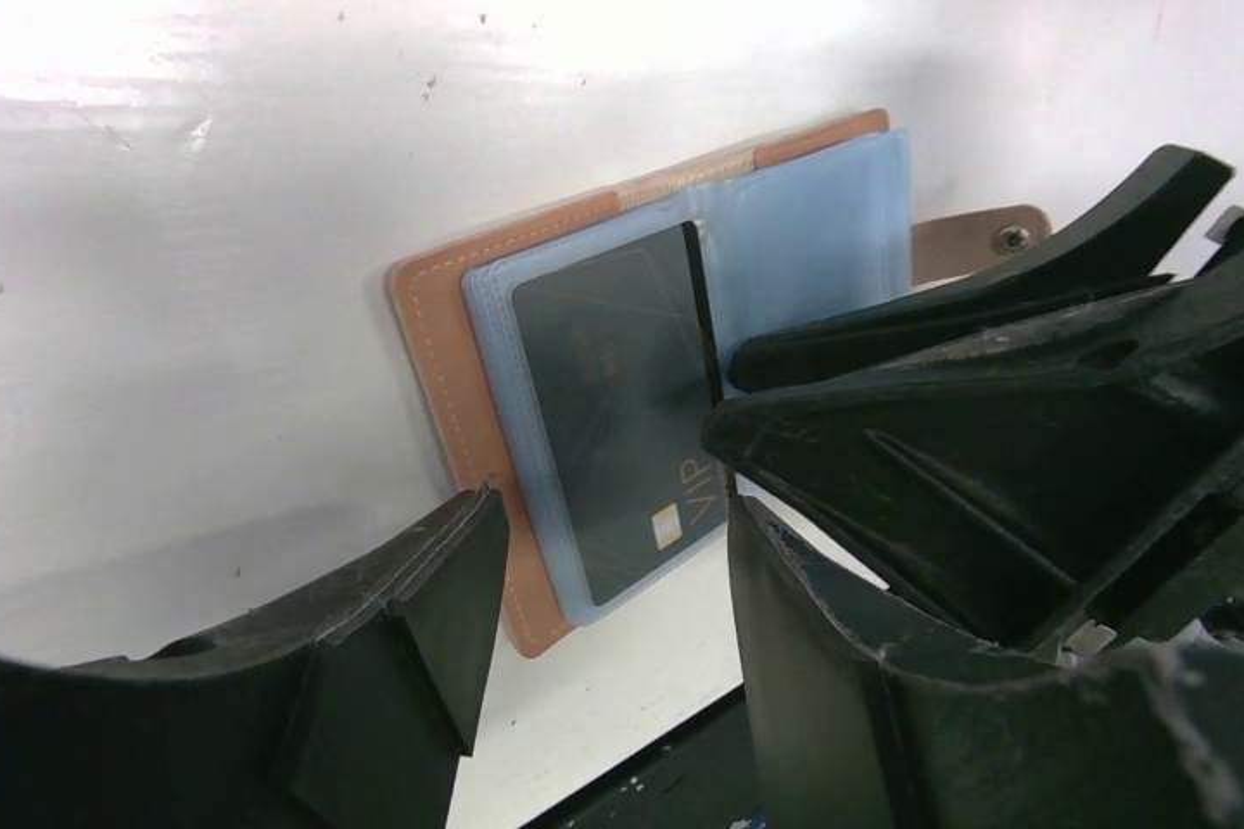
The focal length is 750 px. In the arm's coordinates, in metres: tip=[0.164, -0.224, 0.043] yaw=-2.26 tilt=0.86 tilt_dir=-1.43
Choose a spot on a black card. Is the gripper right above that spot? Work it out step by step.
Black card: at (614, 337)
Where the gripper would land: (538, 465)
Error right in the picture ≈ 0.021 m
Error up in the picture ≈ 0.028 m
Picture right, in the arm's axes = (cos(yaw), sin(yaw)) = (cos(-2.26), sin(-2.26)) = (-0.636, -0.772)
Picture up, in the arm's axes = (-sin(yaw), cos(yaw)) = (0.772, -0.636)
Move = error right × picture right + error up × picture up = 0.021 × (-0.636, -0.772) + 0.028 × (0.772, -0.636) = (0.008, -0.034) m
Goal = tip + move = (0.164, -0.224) + (0.008, -0.034) = (0.172, -0.258) m
Length of the move = √(0.008² + (-0.034)²) = 0.035 m
Lined up (within 0.02 m)? 0.035 ≥ 0.02, so no
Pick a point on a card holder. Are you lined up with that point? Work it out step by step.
Card holder: at (802, 223)
Where the gripper would land: (538, 465)
Error right in the picture ≈ 0.084 m
Error up in the picture ≈ 0.052 m
Picture right, in the arm's axes = (cos(yaw), sin(yaw)) = (cos(-2.26), sin(-2.26)) = (-0.636, -0.772)
Picture up, in the arm's axes = (-sin(yaw), cos(yaw)) = (0.772, -0.636)
Move = error right × picture right + error up × picture up = 0.084 × (-0.636, -0.772) + 0.052 × (0.772, -0.636) = (-0.013, -0.098) m
Goal = tip + move = (0.164, -0.224) + (-0.013, -0.098) = (0.151, -0.322) m
Length of the move = √((-0.013)² + (-0.098)²) = 0.099 m
Lined up (within 0.02 m)? 0.099 ≥ 0.02, so no
